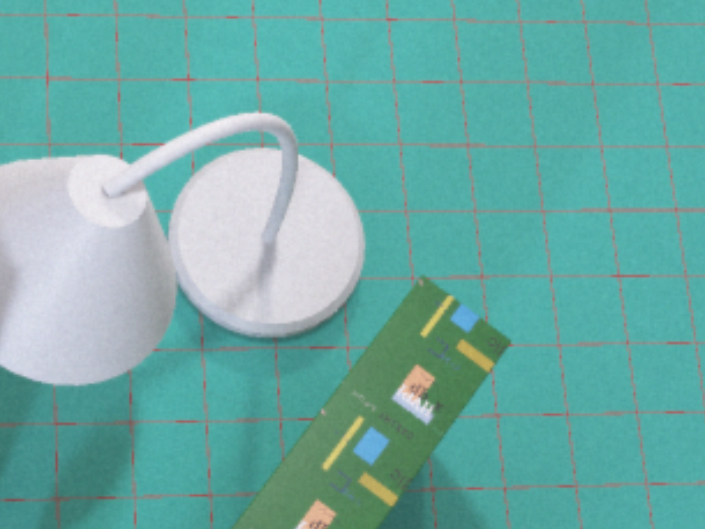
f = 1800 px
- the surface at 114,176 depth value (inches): 34
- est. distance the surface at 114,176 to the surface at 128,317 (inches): 3
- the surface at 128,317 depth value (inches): 36
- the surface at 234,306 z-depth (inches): 44
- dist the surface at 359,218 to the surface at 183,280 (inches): 5
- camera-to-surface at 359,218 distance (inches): 46
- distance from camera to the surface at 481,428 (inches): 45
